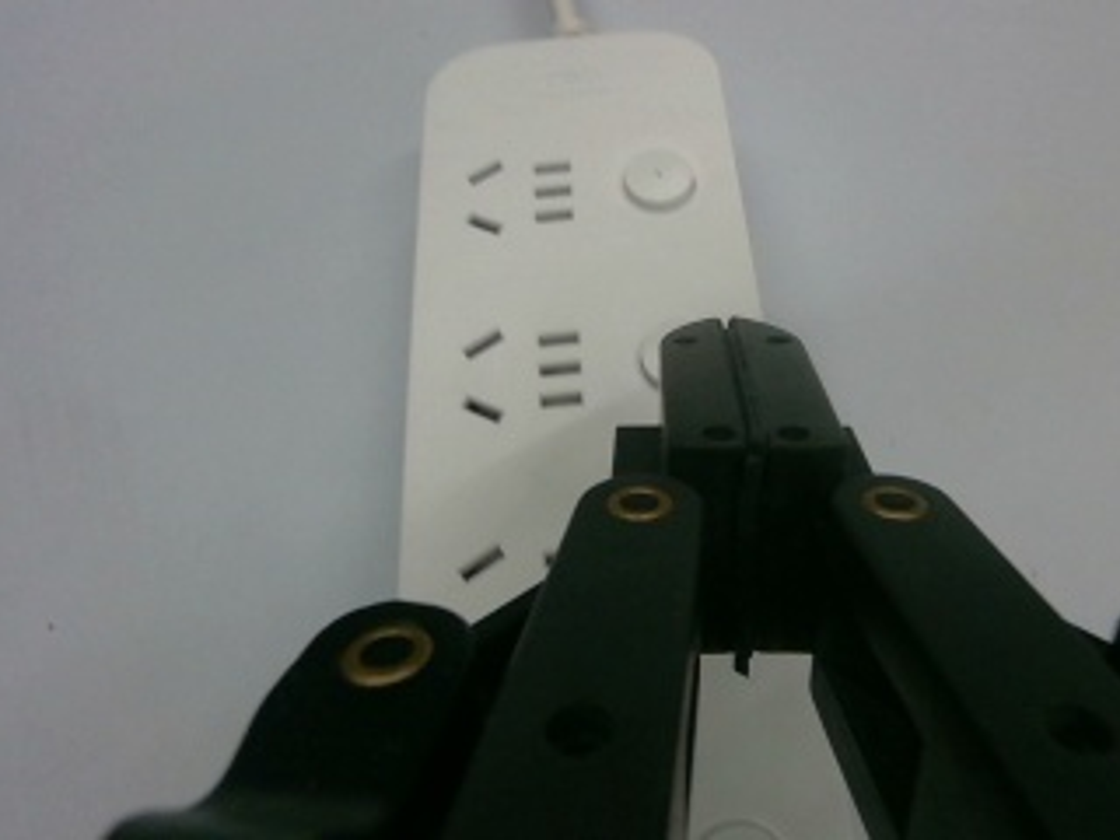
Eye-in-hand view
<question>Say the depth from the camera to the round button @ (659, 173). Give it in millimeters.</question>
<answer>approx. 163 mm</answer>
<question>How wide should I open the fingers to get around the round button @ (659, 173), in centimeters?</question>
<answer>approx. 1.5 cm</answer>
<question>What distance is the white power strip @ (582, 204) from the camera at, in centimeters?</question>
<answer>approx. 16.2 cm</answer>
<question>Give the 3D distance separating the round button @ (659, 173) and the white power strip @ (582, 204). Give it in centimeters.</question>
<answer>approx. 1.8 cm</answer>
